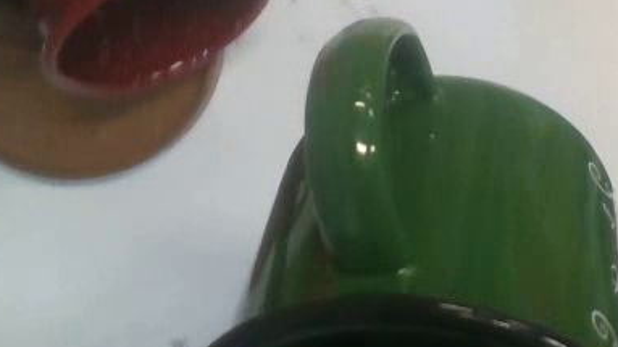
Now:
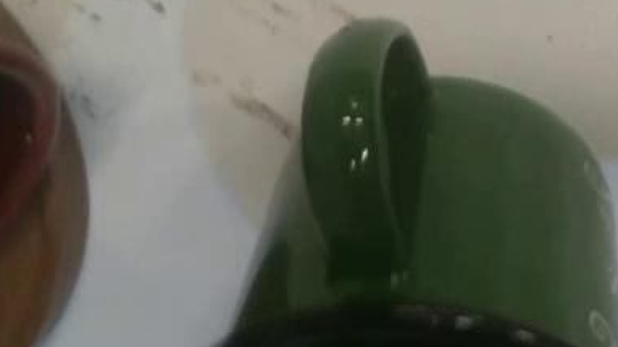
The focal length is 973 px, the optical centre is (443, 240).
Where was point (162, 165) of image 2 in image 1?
[267, 79]
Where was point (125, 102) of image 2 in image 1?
[258, 41]
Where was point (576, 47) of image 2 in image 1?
[499, 73]
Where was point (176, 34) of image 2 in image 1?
[299, 15]
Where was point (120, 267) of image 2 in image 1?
[222, 129]
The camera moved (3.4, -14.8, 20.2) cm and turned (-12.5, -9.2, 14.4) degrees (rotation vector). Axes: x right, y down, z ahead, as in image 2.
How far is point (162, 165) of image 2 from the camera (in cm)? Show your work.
In image 1: (267, 79)
Lens distortion: small
Corrected for the turn = (267, 79) rotated by (12.5, 9.2, -14.4) degrees = (356, -111)
Disparity in y = -111 - 165 = -276 px
Pixels from centre = -111 - 240 = -351 px
Depth = (focal length × move down - pixels from centre × move ahead) / disparity = (973 × (-14.8) - (-351) × 20.2) / (-276) = (-14400.4 - (-7090.2)) / (-276) = -7310.2 / (-276) = 26.5 cm
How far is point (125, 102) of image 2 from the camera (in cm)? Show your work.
In image 1: (258, 41)
Lens distortion: small
Corrected for the turn = (258, 41) rotated by (12.5, 9.2, -14.4) degrees = (336, -149)
Disparity in y = -149 - 102 = -251 px
Pixels from centre = -149 - 240 = -389 px
Depth = (focal length × move down - pixels from centre × move ahead) / disparity = (973 × (-14.8) - (-389) × 20.2) / (-251) = (-14400.4 - (-7857.8)) / (-251) = -6542.6 / (-251) = 26.1 cm
